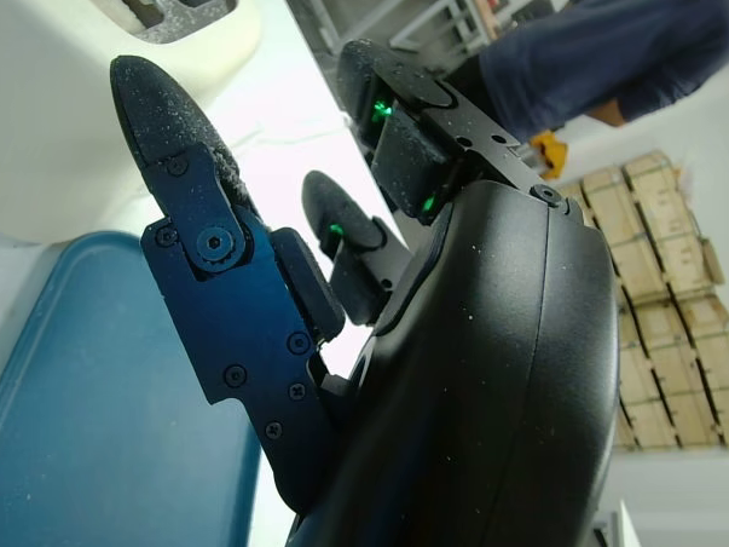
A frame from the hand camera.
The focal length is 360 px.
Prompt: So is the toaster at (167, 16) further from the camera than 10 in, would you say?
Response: nope

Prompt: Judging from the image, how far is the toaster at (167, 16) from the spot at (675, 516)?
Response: about 456.6 cm

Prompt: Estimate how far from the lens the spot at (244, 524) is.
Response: about 25.1 cm

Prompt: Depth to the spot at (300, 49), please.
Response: about 50.4 cm

